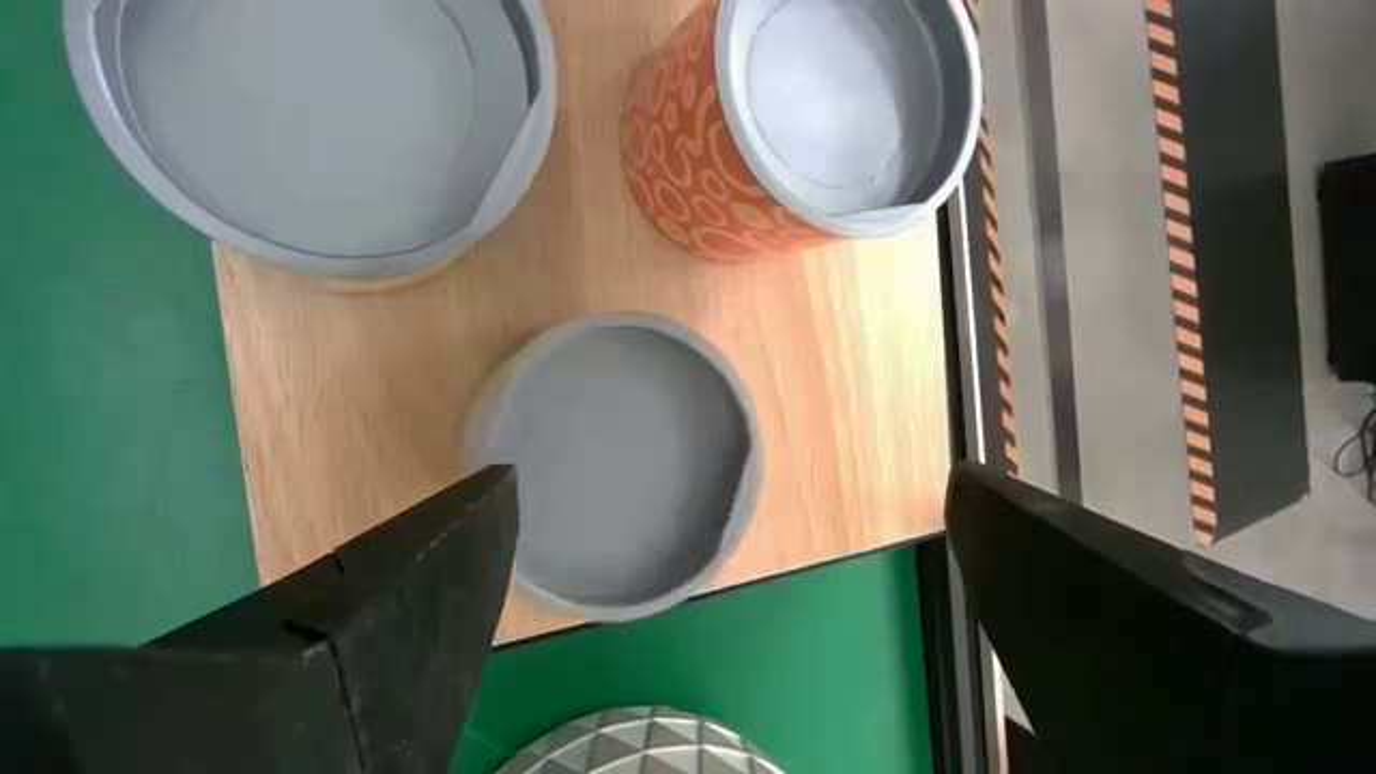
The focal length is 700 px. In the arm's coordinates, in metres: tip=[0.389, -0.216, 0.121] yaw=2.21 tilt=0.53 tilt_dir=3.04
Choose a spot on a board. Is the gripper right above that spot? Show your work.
Board: pixel (863, 431)
Spot straight below the gripper: (650, 472)
Offset right in the picture ≈ 0.078 m
Offset up in the picture ≈ 0.007 m
Picture right, in the arm's axes = (cos(yaw), sin(yaw)) = (cos(2.21), sin(2.21)) = (-0.597, 0.803)
Picture up, in the arm's axes = (-sin(yaw), cos(yaw)) = (-0.803, -0.597)
Move = offset right × picture right + offset up × picture up = 0.078 × (-0.597, 0.803) + 0.007 × (-0.803, -0.597) = (-0.052, 0.058) m
Target = tip + move = (0.389, -0.216) + (-0.052, 0.058) = (0.337, -0.158) m
Length of the move = √((-0.052)² + 0.058²) = 0.078 m
Lined up (within 0.02 m)? 0.078 ≥ 0.02, so no
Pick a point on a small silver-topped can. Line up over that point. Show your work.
Small silver-topped can: pixel (624, 484)
Spot straight below the gripper: (650, 472)
Offset right in the picture ≈ -0.006 m
Offset up in the picture ≈ -0.003 m
Picture right, in the arm's axes = (cos(yaw), sin(yaw)) = (cos(2.21), sin(2.21)) = (-0.597, 0.803)
Picture up, in the arm's axes = (-sin(yaw), cos(yaw)) = (-0.803, -0.597)
Move = offset right × picture right + offset up × picture up = -0.006 × (-0.597, 0.803) + (-0.003) × (-0.803, -0.597) = (0.006, -0.003) m
Target = tip + move = (0.389, -0.216) + (0.006, -0.003) = (0.395, -0.219) m
Length of the move = √(0.006² + (-0.003)²) = 0.007 m
Lined up before moving (within 0.02 m)? 0.007 < 0.02, so yes
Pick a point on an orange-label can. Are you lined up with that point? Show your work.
Orange-label can: pixel (800, 119)
Spot straight below the gripper: (650, 472)
Offset right in the picture ≈ 0.021 m
Offset up in the picture ≈ 0.070 m
Picture right, in the arm's axes = (cos(yaw), sin(yaw)) = (cos(2.21), sin(2.21)) = (-0.597, 0.803)
Picture up, in the arm's axes = (-sin(yaw), cos(yaw)) = (-0.803, -0.597)
Move = offset right × picture right + offset up × picture up = 0.021 × (-0.597, 0.803) + 0.070 × (-0.803, -0.597) = (-0.069, -0.025) m
Target = tip + move = (0.389, -0.216) + (-0.069, -0.025) = (0.320, -0.241) m
Length of the move = √((-0.069)² + (-0.025)²) = 0.073 m
Lined up (within 0.02 m)? 0.073 ≥ 0.02, so no
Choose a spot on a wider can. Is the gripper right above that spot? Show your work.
Wider can: pixel (323, 119)
Spot straight below the gripper: (650, 472)
Offset right in the picture ≈ -0.063 m
Offset up in the picture ≈ 0.058 m
Picture right, in the arm's axes = (cos(yaw), sin(yaw)) = (cos(2.21), sin(2.21)) = (-0.597, 0.803)
Picture up, in the arm's axes = (-sin(yaw), cos(yaw)) = (-0.803, -0.597)
Move = offset right × picture right + offset up × picture up = -0.063 × (-0.597, 0.803) + 0.058 × (-0.803, -0.597) = (-0.009, -0.085) m
Target = tip + move = (0.389, -0.216) + (-0.009, -0.085) = (0.380, -0.301) m
Length of the move = √((-0.009)² + (-0.085)²) = 0.085 m
Lined up (within 0.02 m)? 0.085 ≥ 0.02, so no
